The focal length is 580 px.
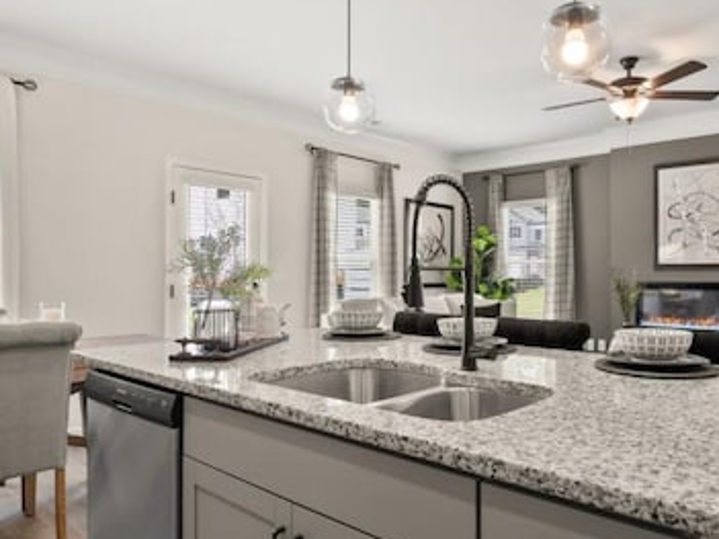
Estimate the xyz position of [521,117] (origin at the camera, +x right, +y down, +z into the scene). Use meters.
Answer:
(1.65, -1.52, 5.70)

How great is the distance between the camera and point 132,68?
465cm

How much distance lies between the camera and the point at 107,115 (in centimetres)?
461

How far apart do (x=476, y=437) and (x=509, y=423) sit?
4.9 inches

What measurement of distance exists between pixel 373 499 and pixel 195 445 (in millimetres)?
645

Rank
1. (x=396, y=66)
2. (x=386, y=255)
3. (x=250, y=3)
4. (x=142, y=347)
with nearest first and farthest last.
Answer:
1. (x=142, y=347)
2. (x=250, y=3)
3. (x=396, y=66)
4. (x=386, y=255)

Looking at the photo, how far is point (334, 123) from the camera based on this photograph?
9.14ft

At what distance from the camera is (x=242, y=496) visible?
1368mm

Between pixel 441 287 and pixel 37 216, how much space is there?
4.48 m

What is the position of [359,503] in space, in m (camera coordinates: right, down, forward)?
(0.01, 0.43, 1.08)

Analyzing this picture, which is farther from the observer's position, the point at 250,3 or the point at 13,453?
the point at 250,3

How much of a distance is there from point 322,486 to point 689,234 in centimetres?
535

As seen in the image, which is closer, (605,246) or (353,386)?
(353,386)

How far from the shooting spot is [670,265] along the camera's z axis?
543 centimetres

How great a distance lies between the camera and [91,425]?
199 cm

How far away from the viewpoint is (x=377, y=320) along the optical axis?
2.48m

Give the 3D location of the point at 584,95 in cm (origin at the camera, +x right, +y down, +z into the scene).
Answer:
(203, -156, 501)

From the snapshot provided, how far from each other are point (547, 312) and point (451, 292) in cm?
129

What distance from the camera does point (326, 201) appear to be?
587cm

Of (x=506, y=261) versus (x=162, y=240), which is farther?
(x=506, y=261)

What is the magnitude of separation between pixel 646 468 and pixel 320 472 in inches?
24.9

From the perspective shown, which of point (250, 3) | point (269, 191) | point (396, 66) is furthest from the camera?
point (269, 191)

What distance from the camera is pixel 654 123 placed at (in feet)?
18.1
